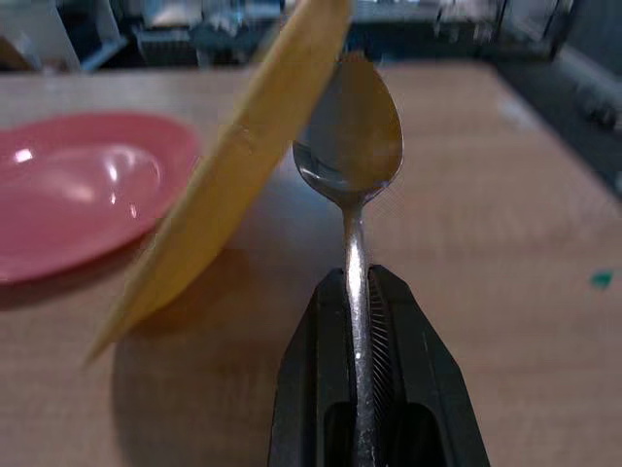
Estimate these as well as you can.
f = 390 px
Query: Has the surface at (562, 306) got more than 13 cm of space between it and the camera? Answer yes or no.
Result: yes
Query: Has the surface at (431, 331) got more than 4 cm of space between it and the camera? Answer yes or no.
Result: yes
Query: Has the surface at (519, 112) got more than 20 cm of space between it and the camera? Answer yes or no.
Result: yes
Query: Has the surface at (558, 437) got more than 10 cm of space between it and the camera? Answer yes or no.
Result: yes
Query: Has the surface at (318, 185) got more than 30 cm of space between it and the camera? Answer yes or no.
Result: no
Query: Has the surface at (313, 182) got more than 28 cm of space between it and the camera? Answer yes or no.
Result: no
